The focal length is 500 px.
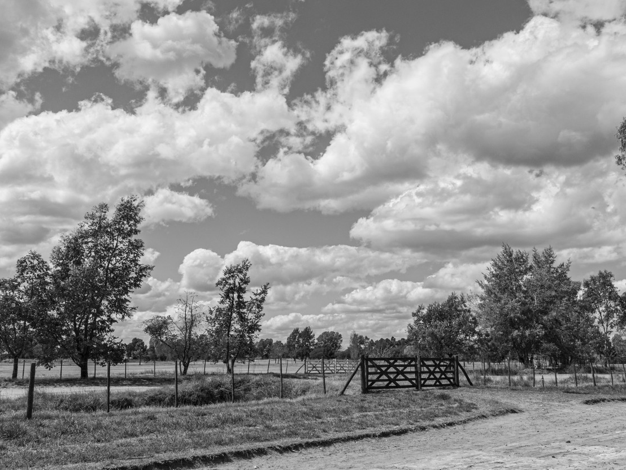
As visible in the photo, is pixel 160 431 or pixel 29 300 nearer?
pixel 160 431

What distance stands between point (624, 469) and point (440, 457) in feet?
11.3

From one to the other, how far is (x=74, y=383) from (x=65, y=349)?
165 inches

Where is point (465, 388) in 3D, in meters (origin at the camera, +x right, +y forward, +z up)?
(8.14, 26.60, -8.16)

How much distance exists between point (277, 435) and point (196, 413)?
145 inches

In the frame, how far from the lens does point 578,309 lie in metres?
62.5

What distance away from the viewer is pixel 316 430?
13.7 metres

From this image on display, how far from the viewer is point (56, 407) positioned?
792 inches

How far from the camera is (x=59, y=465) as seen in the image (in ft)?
31.5

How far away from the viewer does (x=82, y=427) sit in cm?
1266

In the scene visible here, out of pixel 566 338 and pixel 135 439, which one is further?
pixel 566 338

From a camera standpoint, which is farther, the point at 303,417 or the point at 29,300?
the point at 29,300

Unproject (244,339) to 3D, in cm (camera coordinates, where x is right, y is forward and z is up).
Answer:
(-586, 4247, -891)

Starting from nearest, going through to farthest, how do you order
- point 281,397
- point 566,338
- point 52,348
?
1. point 281,397
2. point 52,348
3. point 566,338

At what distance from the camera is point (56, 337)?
3626cm

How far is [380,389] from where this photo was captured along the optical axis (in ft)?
80.6

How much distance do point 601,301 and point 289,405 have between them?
63819 mm

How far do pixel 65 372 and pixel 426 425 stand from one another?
56148mm

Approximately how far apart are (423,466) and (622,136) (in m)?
16.3

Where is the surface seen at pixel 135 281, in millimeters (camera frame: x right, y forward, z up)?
(-14340, 40153, -3741)

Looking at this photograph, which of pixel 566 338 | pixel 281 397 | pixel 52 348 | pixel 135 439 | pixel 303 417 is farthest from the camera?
pixel 566 338

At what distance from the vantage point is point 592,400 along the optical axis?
22.6 m

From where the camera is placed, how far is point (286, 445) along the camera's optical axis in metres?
12.1
